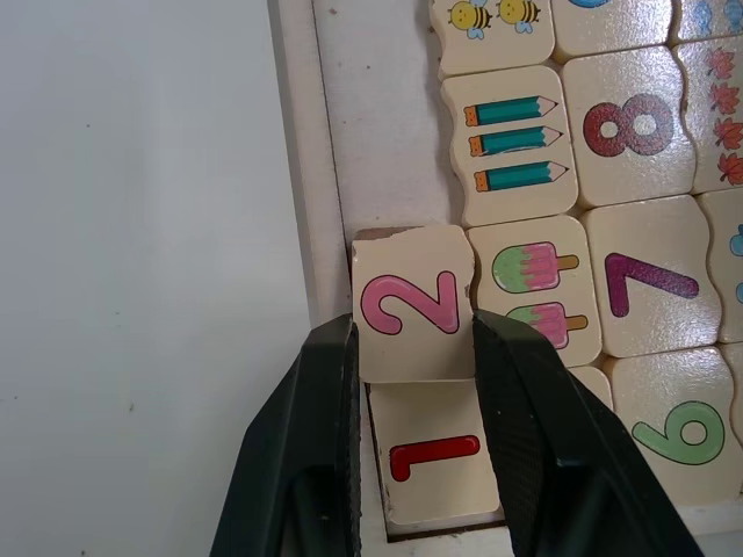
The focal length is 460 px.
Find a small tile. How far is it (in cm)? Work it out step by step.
Pixel: (633, 150)
Edge pixels: (619, 52), (640, 199)
Size in the image = √((640 - 619)² + (199 - 52)²) = 148 px
Actual size ≈ 3.5 cm
Depth = focal length × actual size / size in the image = 460 × 3.5 / 148 = 10.9 cm
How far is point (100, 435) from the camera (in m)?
0.112
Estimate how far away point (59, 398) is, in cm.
11.2
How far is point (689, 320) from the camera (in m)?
0.107
